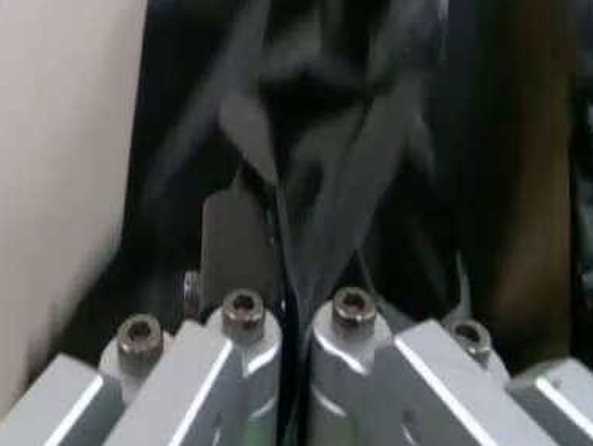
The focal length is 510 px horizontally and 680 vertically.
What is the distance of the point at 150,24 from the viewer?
0.285 metres

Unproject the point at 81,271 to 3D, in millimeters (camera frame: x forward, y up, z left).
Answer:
(343, -26, 152)

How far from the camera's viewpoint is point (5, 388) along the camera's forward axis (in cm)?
35.8

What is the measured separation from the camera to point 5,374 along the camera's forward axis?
354 mm

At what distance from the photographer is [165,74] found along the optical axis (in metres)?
0.288

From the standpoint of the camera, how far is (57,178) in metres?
0.312

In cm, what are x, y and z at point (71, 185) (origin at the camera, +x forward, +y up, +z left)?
(31.7, 1.8, 14.8)

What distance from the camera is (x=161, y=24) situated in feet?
0.924

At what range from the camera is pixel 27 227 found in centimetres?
31.8

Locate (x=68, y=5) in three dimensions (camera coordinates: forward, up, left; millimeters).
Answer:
(274, 94, 132)

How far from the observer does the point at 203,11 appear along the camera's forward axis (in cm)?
27.1

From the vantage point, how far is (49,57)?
0.281 m
